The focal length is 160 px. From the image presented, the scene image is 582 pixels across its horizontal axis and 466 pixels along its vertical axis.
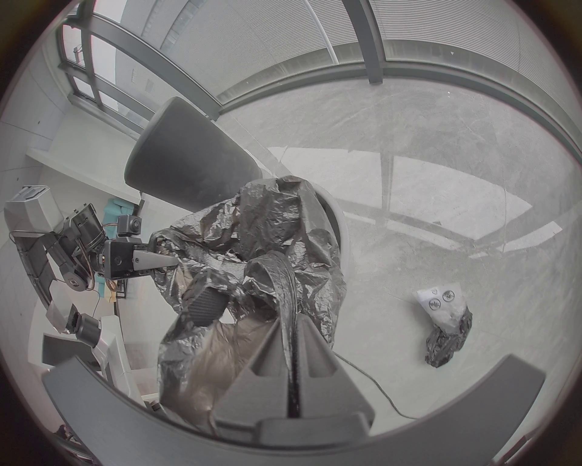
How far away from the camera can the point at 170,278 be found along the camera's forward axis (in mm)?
160

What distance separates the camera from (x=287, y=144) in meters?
0.593

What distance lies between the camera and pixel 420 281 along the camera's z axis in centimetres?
29.9

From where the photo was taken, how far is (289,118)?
63.8 cm

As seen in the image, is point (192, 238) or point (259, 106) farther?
point (259, 106)

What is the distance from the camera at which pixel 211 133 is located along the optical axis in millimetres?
394

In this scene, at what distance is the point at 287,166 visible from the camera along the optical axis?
56.3 centimetres

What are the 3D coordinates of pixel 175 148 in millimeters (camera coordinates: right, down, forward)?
(-303, -221, 322)

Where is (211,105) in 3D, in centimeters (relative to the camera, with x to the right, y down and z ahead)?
(-74.4, -119.9, 112.0)

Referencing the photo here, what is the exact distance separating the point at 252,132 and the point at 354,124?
572mm

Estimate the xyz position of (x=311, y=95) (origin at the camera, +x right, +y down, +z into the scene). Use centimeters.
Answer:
(10.3, -67.9, 61.7)

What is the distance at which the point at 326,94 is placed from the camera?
0.567 m

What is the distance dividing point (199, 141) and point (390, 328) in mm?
701

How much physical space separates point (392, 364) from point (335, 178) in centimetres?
53.1

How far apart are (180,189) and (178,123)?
0.190 meters

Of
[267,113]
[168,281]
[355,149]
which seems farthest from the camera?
[267,113]

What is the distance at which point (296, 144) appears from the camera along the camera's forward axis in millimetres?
569

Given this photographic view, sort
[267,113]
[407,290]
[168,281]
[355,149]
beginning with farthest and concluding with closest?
1. [267,113]
2. [355,149]
3. [407,290]
4. [168,281]

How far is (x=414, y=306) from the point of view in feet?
0.957

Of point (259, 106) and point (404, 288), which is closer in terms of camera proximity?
point (404, 288)

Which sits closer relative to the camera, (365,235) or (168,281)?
(168,281)

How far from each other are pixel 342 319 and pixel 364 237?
0.224 metres

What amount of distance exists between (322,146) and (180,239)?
52.0cm
